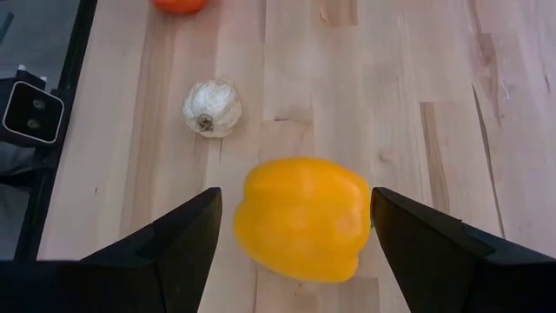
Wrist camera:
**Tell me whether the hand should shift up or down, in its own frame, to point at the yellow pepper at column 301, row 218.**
down

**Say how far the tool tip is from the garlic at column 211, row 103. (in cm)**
13 cm

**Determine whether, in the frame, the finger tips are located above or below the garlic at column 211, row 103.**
below

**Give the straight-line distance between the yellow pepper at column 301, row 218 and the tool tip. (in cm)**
5 cm

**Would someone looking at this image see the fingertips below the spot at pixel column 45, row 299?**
no

